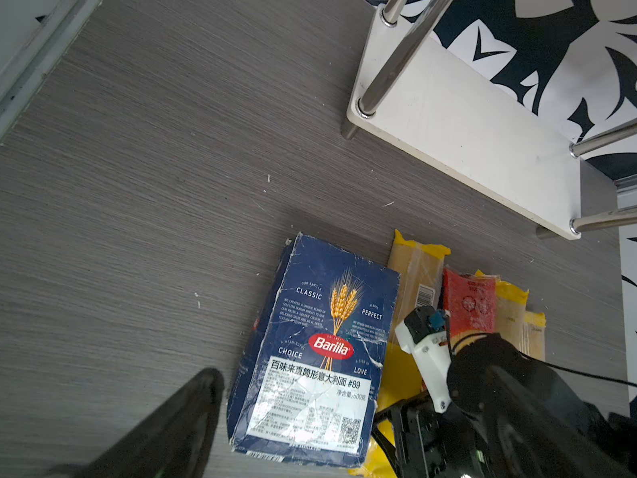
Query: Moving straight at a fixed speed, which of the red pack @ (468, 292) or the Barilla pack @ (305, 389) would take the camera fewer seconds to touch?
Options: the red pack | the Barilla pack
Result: the Barilla pack
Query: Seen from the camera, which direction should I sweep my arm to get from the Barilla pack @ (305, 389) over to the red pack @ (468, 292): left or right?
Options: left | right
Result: right
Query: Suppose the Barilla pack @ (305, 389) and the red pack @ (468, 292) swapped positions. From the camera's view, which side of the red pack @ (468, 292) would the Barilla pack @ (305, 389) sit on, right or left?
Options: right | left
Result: right
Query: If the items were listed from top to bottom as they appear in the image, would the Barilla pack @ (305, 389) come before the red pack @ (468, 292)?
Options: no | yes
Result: no
